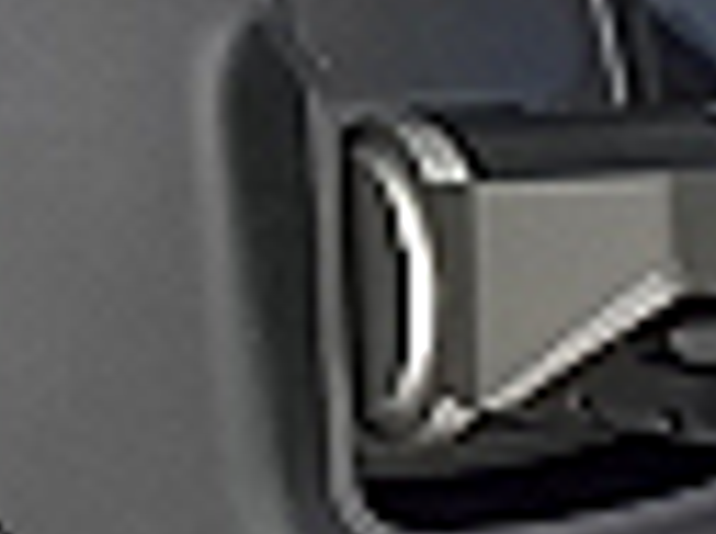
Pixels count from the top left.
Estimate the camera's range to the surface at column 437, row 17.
0.502 metres
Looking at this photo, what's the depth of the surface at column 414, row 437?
0.381 metres
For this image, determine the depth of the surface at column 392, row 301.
0.368 metres
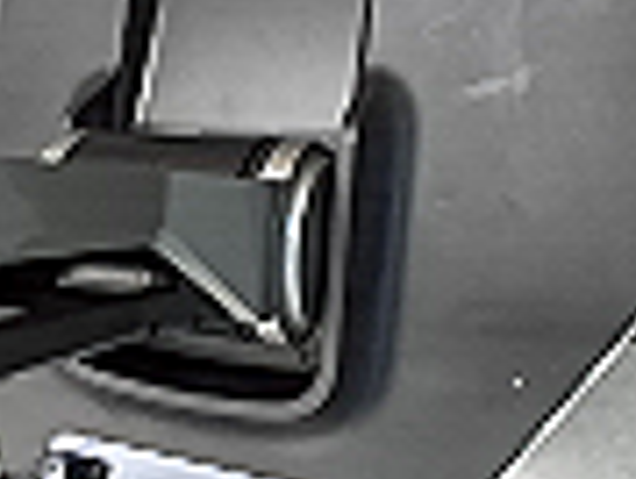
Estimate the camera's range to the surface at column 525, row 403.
0.367 metres
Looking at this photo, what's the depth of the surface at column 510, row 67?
0.390 metres
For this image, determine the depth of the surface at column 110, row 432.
0.462 metres
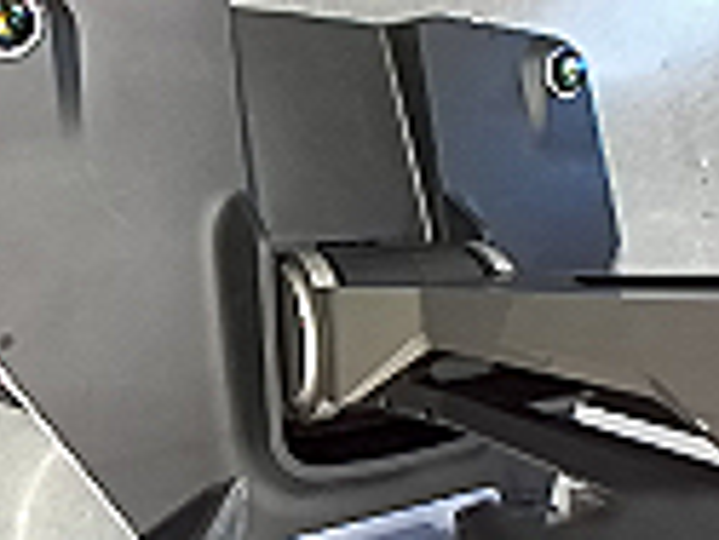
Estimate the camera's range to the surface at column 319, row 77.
0.518 metres
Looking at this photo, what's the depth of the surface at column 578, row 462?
0.240 metres
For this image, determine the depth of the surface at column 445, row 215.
0.515 metres
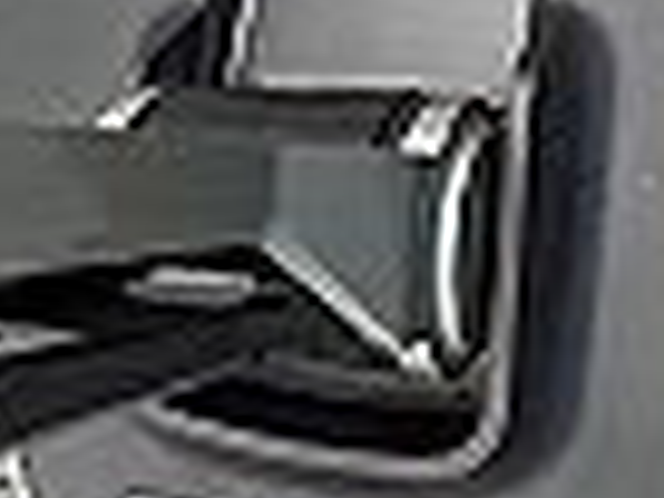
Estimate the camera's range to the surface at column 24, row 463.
0.544 metres
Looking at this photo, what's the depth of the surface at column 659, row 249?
0.366 metres
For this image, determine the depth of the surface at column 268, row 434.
0.435 metres
